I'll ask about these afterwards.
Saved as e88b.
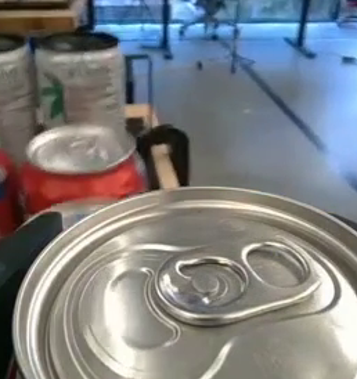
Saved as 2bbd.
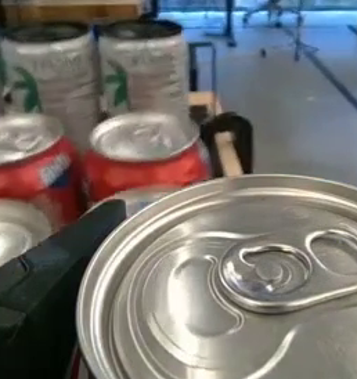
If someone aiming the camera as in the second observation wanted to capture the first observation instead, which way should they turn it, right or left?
right
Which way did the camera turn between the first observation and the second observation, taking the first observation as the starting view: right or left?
left
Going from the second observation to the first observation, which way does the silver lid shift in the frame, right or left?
left
